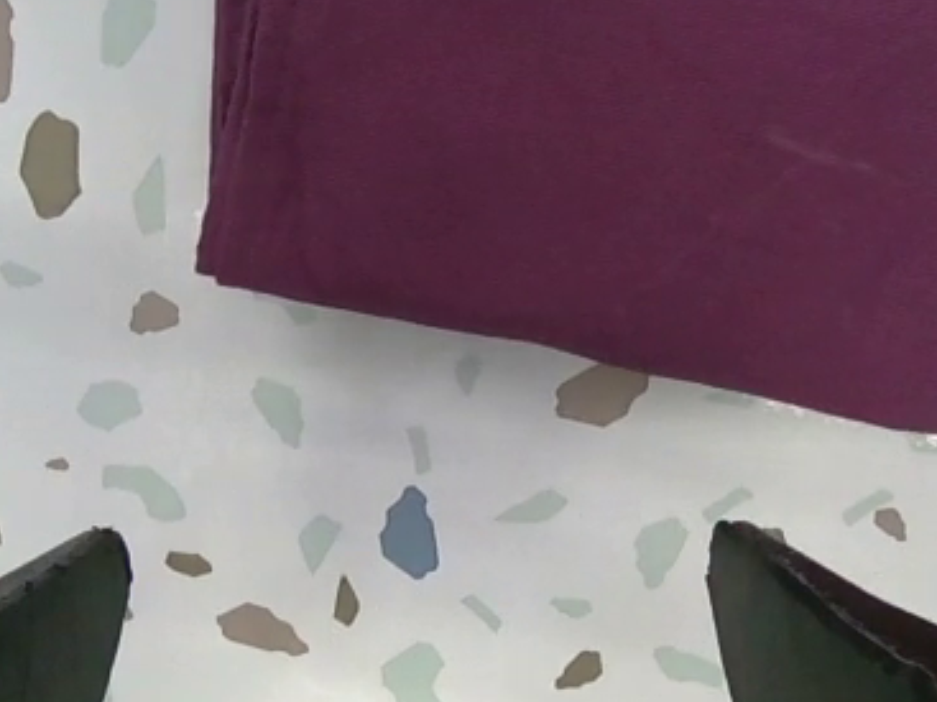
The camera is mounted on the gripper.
> In the left-right direction, how far is the cloth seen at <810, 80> from the fingers, in cm?
6.7 right
> How far past the fingertips, in the pointing direction, is the cloth, in cm? Number only.
7.1
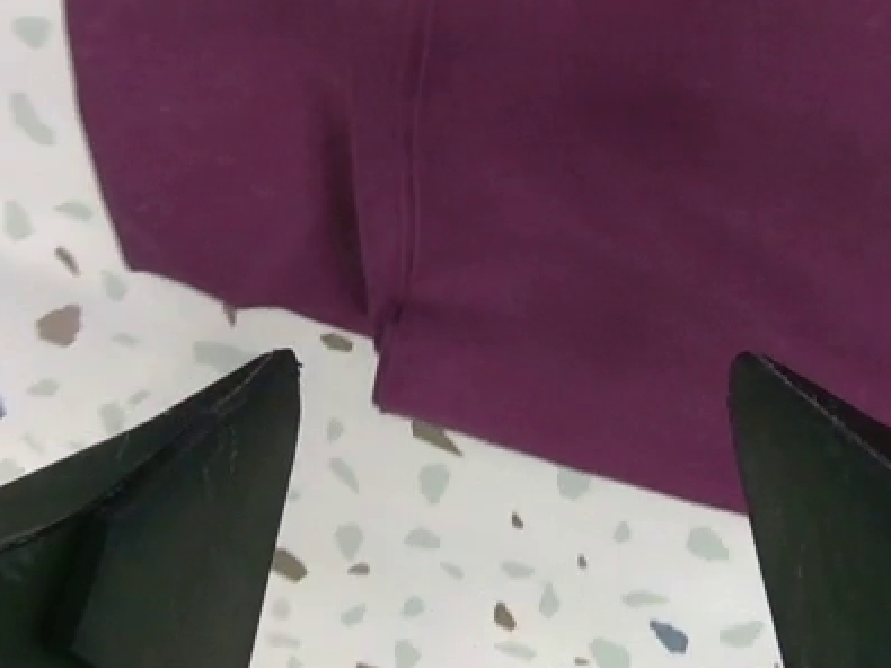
> In the left-right direction, how far is the cloth seen at <585, 53> from the fingers, in cm?
1.5 right
> How far past the fingertips, in the pointing direction, is the cloth seen at <585, 53>, in cm? Number only.
7.2
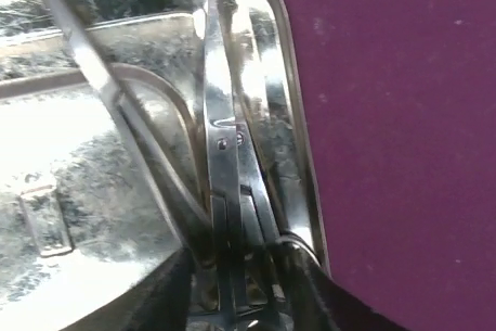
> In the left-right direction, how far is the small shiny rectangular steel tray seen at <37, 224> from the fingers, in cm?
7.0 left
> How far past the fingertips, in the pointing direction, is the small shiny rectangular steel tray, in cm? Number only.
0.5
